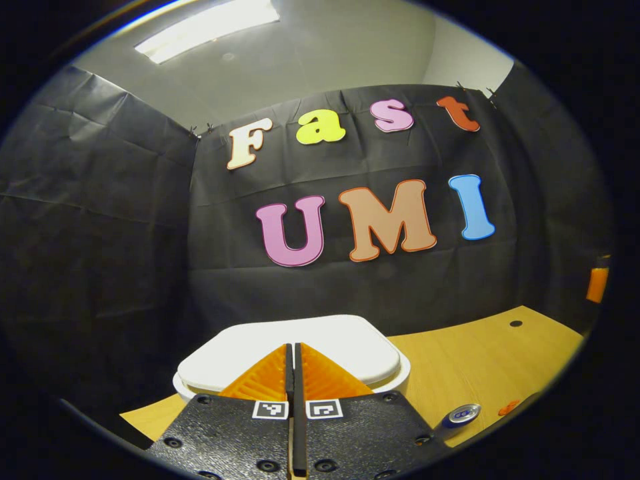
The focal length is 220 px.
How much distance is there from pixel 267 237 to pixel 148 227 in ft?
1.73

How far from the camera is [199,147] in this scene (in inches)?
39.26

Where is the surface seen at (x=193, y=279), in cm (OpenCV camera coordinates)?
(-67.5, 24.6, 97.0)

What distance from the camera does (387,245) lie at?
2.491ft

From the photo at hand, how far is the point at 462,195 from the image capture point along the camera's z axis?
673mm

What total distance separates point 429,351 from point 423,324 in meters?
0.22

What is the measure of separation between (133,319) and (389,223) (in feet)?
3.48

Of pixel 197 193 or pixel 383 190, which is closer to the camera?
pixel 383 190

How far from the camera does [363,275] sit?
77.7cm

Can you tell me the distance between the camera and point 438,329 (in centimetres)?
68.5

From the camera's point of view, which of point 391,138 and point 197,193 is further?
point 197,193

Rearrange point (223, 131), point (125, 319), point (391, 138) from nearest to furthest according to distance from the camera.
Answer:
point (125, 319)
point (391, 138)
point (223, 131)

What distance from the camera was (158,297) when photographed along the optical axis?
0.67 metres

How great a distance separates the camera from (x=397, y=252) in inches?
29.50

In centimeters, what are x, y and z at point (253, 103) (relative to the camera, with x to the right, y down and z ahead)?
(-52.4, -135.4, 139.3)

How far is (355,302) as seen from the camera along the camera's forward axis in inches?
30.68

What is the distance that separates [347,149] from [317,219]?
0.36 meters

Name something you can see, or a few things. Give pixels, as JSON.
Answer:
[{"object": "can", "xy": [461, 415]}, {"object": "white garbage bin", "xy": [334, 353]}]
